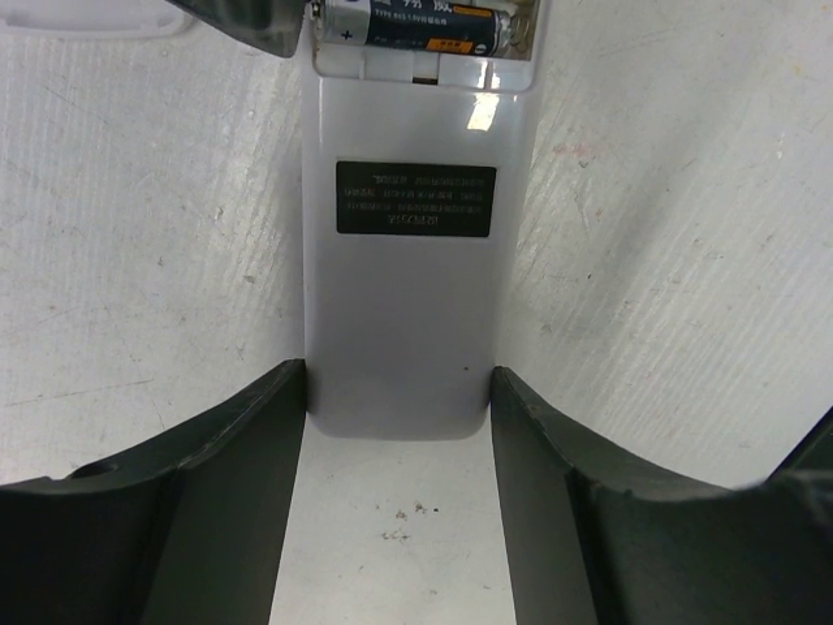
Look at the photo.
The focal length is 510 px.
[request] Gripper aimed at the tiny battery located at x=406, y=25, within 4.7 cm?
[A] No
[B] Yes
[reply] A
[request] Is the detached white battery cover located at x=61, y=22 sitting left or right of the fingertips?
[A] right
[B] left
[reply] B
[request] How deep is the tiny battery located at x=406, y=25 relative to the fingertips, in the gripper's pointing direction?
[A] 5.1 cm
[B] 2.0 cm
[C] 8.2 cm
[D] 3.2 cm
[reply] D
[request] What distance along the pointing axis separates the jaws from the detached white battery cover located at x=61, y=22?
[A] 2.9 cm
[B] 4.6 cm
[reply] B
